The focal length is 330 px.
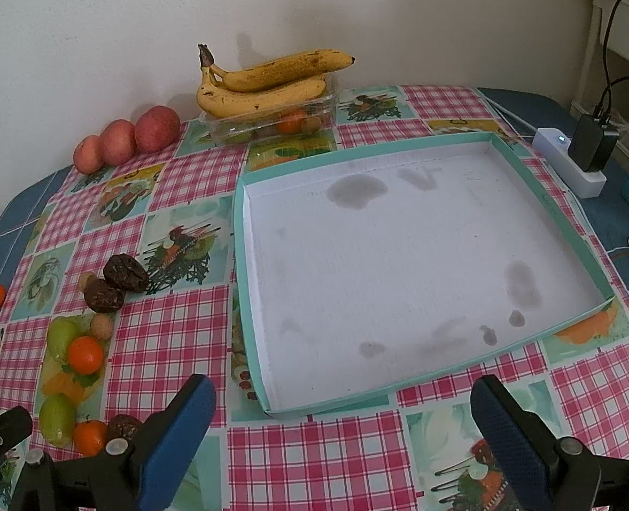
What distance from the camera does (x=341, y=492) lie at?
16.7 cm

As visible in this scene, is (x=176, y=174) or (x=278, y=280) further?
(x=176, y=174)

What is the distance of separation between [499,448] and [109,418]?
288mm

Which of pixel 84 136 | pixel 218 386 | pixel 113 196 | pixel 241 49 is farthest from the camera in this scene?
pixel 84 136

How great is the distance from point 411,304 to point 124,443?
0.720ft

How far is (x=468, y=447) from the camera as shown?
171mm

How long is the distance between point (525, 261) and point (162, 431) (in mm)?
293

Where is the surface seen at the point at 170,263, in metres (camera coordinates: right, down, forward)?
(-0.149, 0.006, 0.317)

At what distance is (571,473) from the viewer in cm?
4.4

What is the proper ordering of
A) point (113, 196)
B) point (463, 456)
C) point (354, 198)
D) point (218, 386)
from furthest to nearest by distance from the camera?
1. point (113, 196)
2. point (354, 198)
3. point (218, 386)
4. point (463, 456)

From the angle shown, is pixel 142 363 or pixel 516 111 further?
pixel 516 111

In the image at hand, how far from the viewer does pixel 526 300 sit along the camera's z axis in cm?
22.8

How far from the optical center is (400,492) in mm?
161

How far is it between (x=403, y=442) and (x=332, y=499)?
0.060 meters

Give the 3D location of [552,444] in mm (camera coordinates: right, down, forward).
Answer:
(59, 46, 55)

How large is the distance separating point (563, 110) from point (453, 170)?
38.6 cm

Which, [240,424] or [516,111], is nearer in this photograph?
[240,424]

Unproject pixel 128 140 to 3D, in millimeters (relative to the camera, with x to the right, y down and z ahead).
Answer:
(-314, -198, 466)

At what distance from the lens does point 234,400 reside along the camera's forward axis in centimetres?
22.0

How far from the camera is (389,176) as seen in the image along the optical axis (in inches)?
13.12

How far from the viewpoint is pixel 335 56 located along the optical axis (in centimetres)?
38.2

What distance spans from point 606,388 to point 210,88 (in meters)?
0.538

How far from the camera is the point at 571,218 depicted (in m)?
0.277
